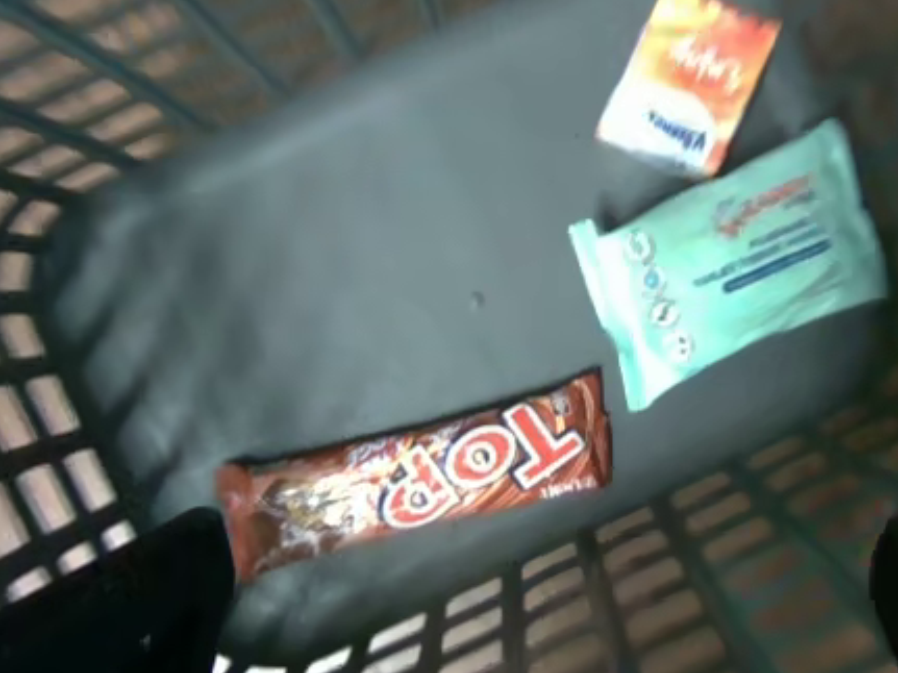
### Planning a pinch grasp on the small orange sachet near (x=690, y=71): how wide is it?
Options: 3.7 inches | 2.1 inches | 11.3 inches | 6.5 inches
2.1 inches

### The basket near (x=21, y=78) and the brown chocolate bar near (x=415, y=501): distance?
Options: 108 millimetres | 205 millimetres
205 millimetres

